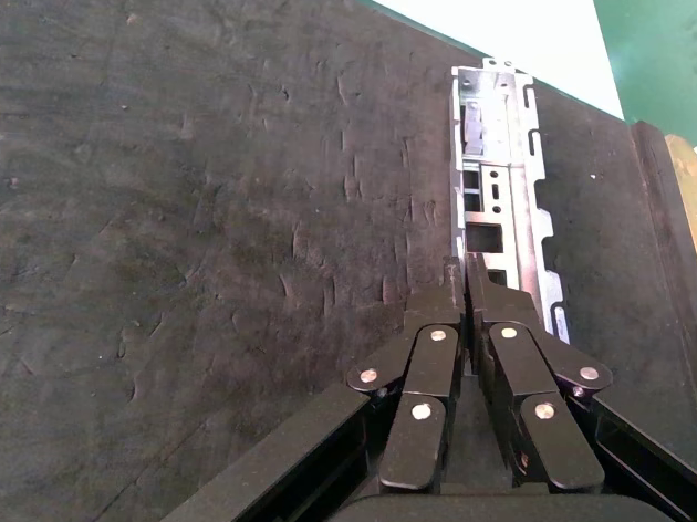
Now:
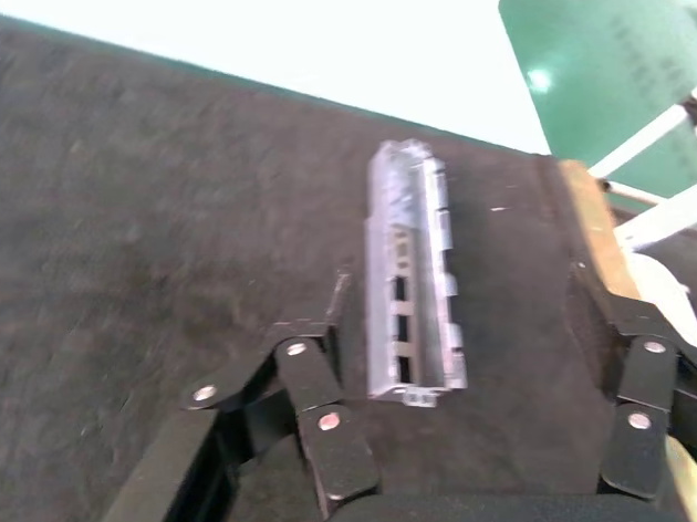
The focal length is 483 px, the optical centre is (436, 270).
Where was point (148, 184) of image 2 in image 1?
[211, 76]
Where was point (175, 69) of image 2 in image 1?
out of view
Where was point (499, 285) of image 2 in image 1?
[590, 262]
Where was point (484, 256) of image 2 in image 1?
[575, 225]
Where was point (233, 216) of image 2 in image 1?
[304, 130]
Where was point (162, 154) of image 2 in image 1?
[230, 46]
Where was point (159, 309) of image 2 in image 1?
[208, 223]
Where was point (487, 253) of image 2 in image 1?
[579, 223]
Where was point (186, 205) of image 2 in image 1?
[251, 108]
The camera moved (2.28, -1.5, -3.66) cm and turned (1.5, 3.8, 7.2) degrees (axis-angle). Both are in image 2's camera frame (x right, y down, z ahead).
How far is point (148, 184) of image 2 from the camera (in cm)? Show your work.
Match in image 1: (211, 76)
Lens distortion: small
Without the rotation = (211, 76) rotated by (-1.5, -3.8, -7.2) degrees = (150, 116)
Disparity in y = 116 - 184 = -68 px
Pixels from centre = 116 - 270 = -154 px
Depth = (focal length * move down - pixels from centre * move ahead) / disparity = (483 * (-1.5) - (-154) * (-3.66)) / (-68) = (-724.5 - 563.64) / (-68) = -1288.14 / (-68) = 18.9 cm
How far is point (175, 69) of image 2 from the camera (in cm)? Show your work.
Match in image 1: out of view, so can't triangulate
Depth: about 22.4 cm
